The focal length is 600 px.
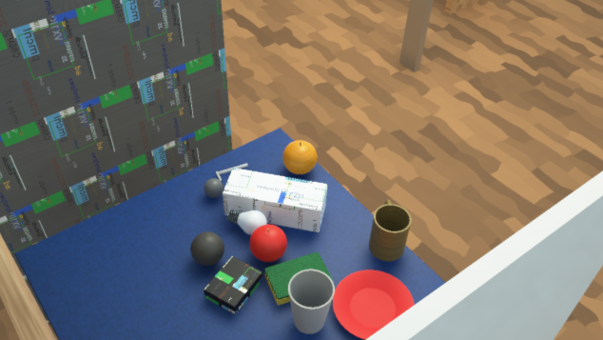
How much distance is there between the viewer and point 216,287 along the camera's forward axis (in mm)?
1129

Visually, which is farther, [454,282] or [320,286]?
[320,286]

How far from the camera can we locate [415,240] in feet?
6.745

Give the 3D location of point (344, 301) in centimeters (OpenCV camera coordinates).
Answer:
(8.2, 24.8, 113.8)

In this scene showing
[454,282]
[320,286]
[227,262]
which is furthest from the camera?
[227,262]

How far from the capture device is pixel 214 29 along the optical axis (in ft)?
5.002

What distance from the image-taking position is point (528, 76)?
2.728 meters

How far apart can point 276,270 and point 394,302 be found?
233 mm

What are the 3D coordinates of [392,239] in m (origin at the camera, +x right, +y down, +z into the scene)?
(0.176, 0.135, 1.166)

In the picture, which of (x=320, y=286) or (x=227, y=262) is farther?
(x=227, y=262)

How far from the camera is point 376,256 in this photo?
122.1cm

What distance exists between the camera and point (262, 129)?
95.75 inches

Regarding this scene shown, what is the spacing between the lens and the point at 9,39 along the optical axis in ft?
3.979

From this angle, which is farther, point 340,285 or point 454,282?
point 340,285

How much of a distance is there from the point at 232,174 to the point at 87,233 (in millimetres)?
323

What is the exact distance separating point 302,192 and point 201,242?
23.5 cm

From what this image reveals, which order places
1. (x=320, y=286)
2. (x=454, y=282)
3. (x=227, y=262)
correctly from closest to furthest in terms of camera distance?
1. (x=454, y=282)
2. (x=320, y=286)
3. (x=227, y=262)

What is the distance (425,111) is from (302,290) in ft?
5.239

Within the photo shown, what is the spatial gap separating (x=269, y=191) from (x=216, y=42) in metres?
0.511

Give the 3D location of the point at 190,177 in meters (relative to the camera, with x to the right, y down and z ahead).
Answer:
(-0.252, 0.017, 1.364)

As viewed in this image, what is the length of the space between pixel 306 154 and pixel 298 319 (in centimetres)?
40.1

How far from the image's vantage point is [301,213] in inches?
48.50

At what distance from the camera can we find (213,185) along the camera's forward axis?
129.5cm
